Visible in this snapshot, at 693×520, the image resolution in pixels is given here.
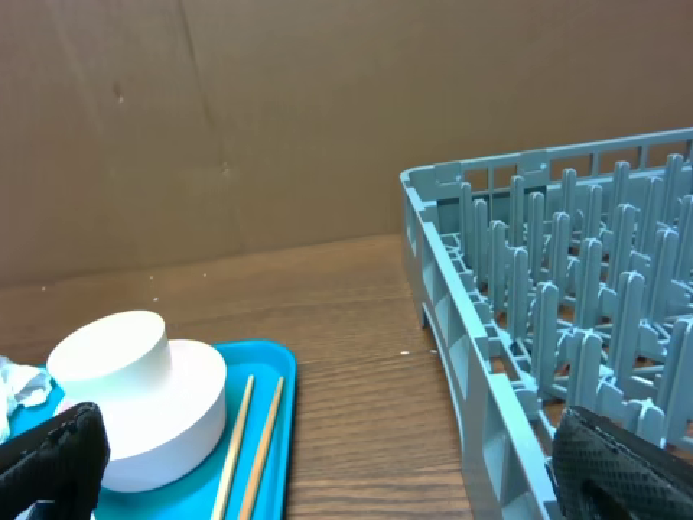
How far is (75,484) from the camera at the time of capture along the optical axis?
8.3 centimetres

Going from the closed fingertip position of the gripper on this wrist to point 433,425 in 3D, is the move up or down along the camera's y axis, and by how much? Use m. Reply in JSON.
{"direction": "down", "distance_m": 0.081}

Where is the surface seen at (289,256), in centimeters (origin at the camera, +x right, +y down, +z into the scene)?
(-7.6, -0.5, 61.7)

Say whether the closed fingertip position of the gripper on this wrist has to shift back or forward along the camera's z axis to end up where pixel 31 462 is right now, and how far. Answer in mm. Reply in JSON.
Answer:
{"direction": "back", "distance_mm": 25}

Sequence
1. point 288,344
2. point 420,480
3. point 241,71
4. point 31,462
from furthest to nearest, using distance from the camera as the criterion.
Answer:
point 241,71 → point 288,344 → point 420,480 → point 31,462

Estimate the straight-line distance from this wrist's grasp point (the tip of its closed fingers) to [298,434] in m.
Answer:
0.260

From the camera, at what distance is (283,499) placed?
277 mm

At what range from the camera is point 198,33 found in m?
0.517

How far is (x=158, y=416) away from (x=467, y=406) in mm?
189

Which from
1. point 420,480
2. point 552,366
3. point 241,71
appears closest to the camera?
point 420,480

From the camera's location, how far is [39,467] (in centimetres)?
7.2

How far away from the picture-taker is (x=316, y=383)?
38.4 centimetres

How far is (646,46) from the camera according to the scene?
1.774ft

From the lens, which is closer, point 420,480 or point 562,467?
point 562,467

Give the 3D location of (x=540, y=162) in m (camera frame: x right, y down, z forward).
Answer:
(0.214, -0.108, 0.525)

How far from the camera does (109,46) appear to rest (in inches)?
20.44

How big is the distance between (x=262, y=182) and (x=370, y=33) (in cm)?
21.8

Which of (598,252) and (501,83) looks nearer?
(598,252)

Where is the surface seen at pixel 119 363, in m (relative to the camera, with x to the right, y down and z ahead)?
(-0.142, 0.065, 0.286)

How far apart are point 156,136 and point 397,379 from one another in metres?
0.416

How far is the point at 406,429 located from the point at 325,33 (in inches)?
16.72

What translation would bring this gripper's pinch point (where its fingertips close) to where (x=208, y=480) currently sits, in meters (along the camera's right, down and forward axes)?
(-0.087, 0.111, 0.211)

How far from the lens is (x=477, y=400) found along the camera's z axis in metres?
0.240

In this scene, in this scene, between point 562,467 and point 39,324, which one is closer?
point 562,467

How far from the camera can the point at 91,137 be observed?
22.22 inches

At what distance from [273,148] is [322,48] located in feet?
0.424

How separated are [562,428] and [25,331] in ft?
1.983
